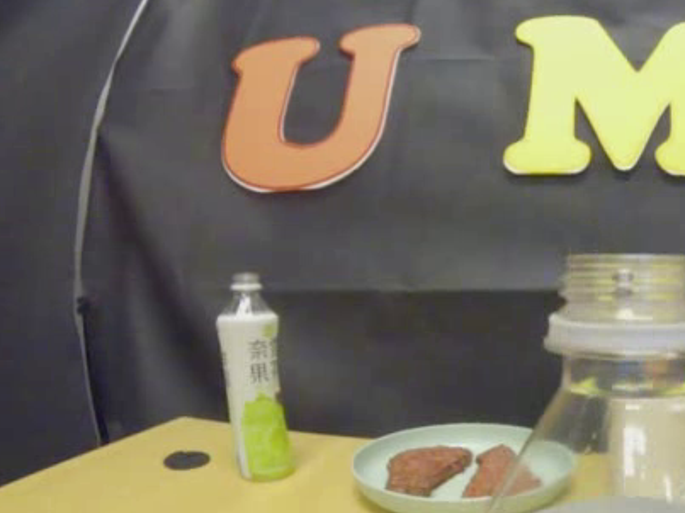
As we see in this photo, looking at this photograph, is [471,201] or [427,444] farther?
[471,201]

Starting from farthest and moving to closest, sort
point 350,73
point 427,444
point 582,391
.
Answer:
point 350,73 > point 427,444 > point 582,391

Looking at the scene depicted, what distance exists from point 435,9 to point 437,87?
0.560ft

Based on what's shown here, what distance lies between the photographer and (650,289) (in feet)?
0.29

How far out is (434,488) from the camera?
42.2 cm

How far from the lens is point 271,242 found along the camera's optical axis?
78.3cm

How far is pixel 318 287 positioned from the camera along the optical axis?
742 mm

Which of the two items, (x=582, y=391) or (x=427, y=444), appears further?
(x=427, y=444)

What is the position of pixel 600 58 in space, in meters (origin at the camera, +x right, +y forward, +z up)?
(0.317, 0.656, 0.325)

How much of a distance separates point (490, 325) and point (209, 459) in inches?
15.15

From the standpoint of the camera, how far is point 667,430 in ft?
0.27

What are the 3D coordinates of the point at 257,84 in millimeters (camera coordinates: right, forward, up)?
(-173, 856, 311)

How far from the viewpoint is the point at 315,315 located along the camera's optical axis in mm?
737

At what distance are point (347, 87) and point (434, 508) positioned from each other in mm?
656

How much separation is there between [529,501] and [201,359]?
0.76 metres

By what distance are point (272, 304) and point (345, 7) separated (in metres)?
0.54

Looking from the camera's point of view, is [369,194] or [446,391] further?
[369,194]

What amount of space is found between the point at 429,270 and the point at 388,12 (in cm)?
48.3

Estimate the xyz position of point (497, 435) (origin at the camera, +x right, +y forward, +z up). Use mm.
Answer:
(151, 523, -212)

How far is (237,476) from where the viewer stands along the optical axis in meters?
0.51

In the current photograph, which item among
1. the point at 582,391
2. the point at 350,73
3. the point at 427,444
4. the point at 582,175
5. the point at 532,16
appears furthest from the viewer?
the point at 350,73

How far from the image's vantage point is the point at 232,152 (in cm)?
84.0

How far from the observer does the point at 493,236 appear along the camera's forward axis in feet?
2.17
